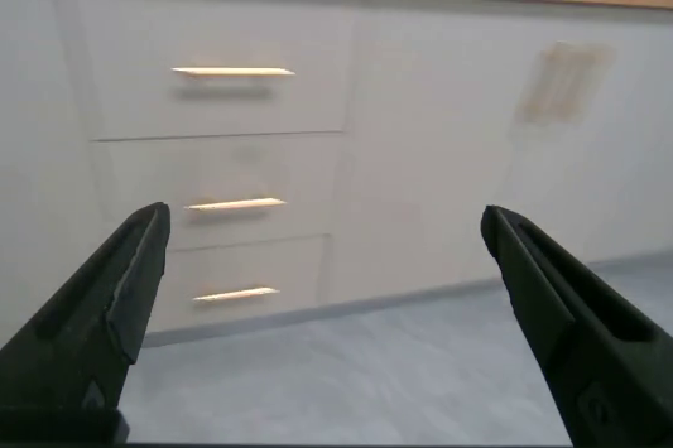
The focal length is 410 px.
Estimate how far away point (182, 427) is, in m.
0.807
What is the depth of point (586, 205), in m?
1.092
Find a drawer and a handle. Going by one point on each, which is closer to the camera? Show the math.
Drawer: at (139, 38), depth ≈ 54.0 cm
Handle: at (259, 290), depth ≈ 91.4 cm
Comparison: 54.0 < 91.4
Answer: drawer
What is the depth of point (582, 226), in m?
1.158
